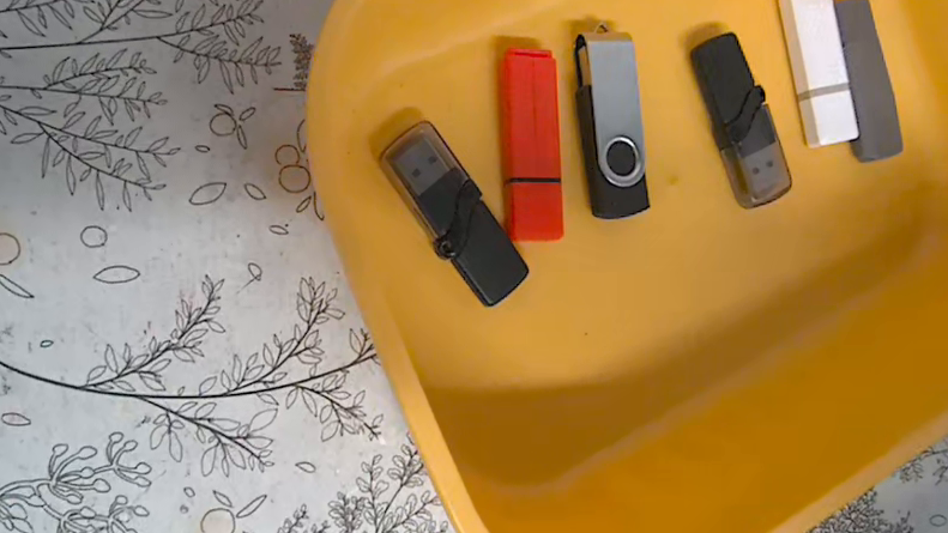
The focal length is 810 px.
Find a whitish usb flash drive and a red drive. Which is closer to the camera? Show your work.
Whitish usb flash drive: pixel (810, 19), depth ≈ 27.9 cm
Red drive: pixel (530, 70), depth ≈ 24.8 cm
Comparison: 24.8 < 27.9
Closer to the camera: red drive
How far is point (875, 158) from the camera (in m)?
0.29
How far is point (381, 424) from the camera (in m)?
0.24
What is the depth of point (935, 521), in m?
0.30
